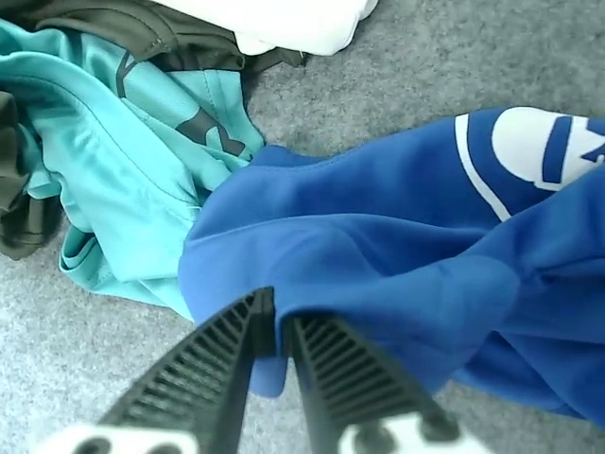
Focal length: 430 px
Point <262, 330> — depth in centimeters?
11.8 cm
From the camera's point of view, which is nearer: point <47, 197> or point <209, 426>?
point <209, 426>
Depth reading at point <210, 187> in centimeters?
20.2 cm
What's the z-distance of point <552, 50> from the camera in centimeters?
21.1 cm
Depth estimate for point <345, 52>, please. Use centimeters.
23.0 cm
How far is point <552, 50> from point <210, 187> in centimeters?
18.1 cm
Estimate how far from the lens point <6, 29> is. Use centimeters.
19.9 cm
